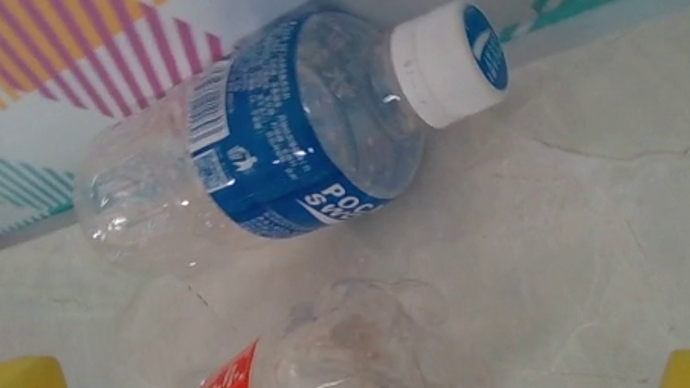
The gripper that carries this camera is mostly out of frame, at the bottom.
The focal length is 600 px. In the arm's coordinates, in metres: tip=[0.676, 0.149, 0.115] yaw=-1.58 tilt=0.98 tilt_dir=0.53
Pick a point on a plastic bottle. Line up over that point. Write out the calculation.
Plastic bottle: pixel (292, 139)
Going straight down, the gripper lands at: (567, 373)
Offset right in the picture ≈ -0.045 m
Offset up in the picture ≈ 0.060 m
Picture right, in the arm's axes = (cos(yaw), sin(yaw)) = (cos(-1.58), sin(-1.58)) = (-0.009, -1.000)
Picture up, in the arm's axes = (-sin(yaw), cos(yaw)) = (1.000, -0.009)
Move = offset right × picture right + offset up × picture up = -0.045 × (-0.009, -1.000) + 0.060 × (1.000, -0.009) = (0.060, 0.044) m
Target = tip + move = (0.676, 0.149) + (0.060, 0.044) = (0.736, 0.193) m
Length of the move = √(0.060² + 0.044²) = 0.074 m
Lined up before moving (within 0.02 m)? 0.074 ≥ 0.02, so no
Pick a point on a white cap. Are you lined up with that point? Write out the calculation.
White cap: pixel (448, 57)
Going straight down, the gripper lands at: (567, 373)
Offset right in the picture ≈ -0.004 m
Offset up in the picture ≈ 0.076 m
Picture right, in the arm's axes = (cos(yaw), sin(yaw)) = (cos(-1.58), sin(-1.58)) = (-0.009, -1.000)
Picture up, in the arm's axes = (-sin(yaw), cos(yaw)) = (1.000, -0.009)
Move = offset right × picture right + offset up × picture up = -0.004 × (-0.009, -1.000) + 0.076 × (1.000, -0.009) = (0.076, 0.003) m
Target = tip + move = (0.676, 0.149) + (0.076, 0.003) = (0.752, 0.152) m
Length of the move = √(0.076² + 0.003²) = 0.076 m
Lined up (within 0.02 m)? 0.076 ≥ 0.02, so no
